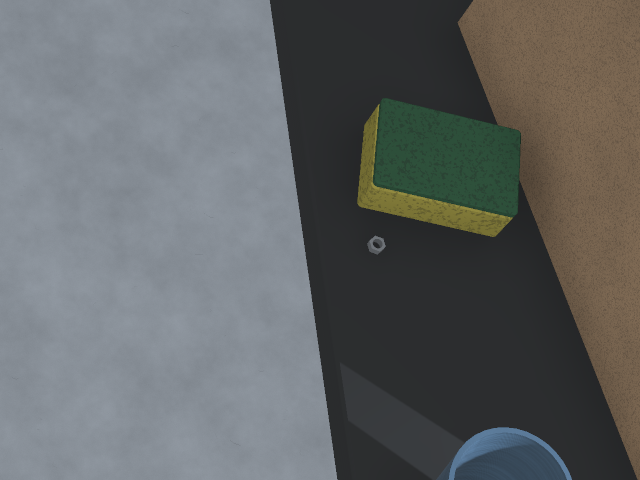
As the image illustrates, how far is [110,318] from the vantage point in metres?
1.871

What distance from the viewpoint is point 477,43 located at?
112.1 centimetres

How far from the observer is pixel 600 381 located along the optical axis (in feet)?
3.464

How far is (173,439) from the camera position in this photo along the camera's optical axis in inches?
72.24

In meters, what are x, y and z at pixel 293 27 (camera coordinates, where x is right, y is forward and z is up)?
(-0.018, 1.099, 0.141)

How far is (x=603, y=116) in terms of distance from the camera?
3.277 feet

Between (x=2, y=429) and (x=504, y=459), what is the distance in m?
0.958

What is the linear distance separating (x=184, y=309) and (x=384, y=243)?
883 millimetres

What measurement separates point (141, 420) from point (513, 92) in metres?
0.864

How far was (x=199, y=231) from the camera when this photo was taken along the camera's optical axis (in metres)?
1.950

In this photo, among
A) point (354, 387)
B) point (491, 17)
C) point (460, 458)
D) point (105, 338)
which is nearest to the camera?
point (460, 458)

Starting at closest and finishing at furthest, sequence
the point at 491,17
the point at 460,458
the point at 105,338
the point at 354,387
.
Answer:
the point at 460,458, the point at 354,387, the point at 491,17, the point at 105,338

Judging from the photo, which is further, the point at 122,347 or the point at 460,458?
the point at 122,347

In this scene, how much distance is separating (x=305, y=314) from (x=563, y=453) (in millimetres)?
935

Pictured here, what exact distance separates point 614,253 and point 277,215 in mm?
1003

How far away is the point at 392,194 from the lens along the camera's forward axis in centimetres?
103.6

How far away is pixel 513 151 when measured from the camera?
106.5 cm

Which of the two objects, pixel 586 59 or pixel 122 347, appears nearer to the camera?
pixel 586 59

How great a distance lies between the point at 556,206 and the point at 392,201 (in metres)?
0.109

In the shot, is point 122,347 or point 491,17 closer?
point 491,17

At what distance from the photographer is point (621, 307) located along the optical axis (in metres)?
1.018

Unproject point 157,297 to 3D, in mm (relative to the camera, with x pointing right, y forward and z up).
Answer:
(-187, 1899, -66)

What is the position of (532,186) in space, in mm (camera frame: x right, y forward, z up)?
(140, 1089, 35)
